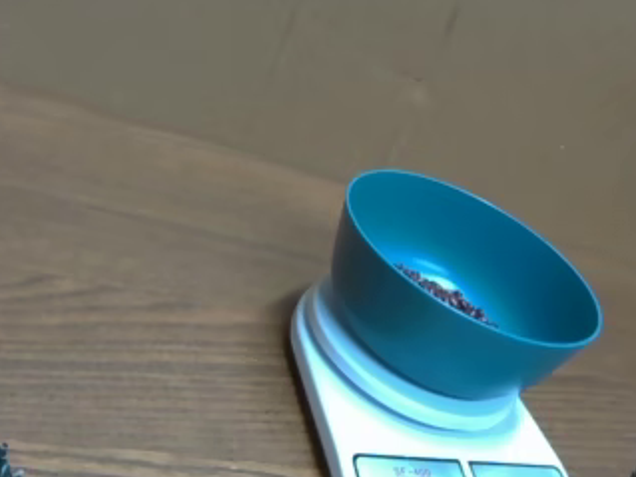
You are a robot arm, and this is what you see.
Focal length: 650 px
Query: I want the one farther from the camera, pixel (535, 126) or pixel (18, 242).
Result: pixel (535, 126)
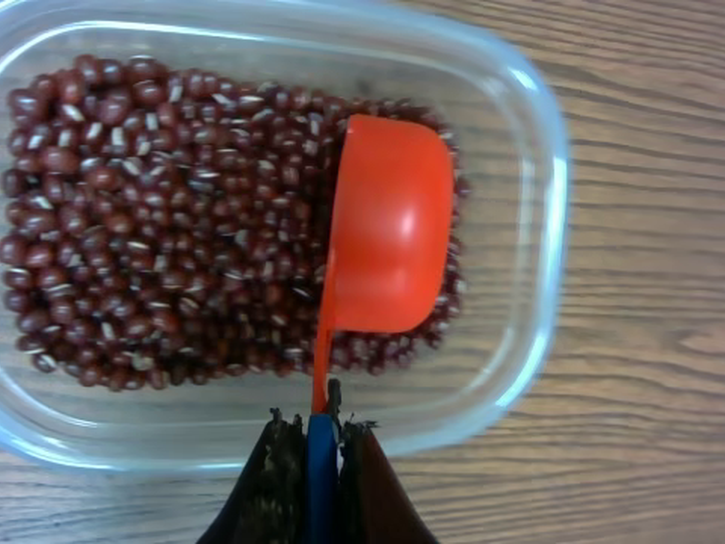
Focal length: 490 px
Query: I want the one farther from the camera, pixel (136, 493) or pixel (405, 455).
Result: pixel (405, 455)
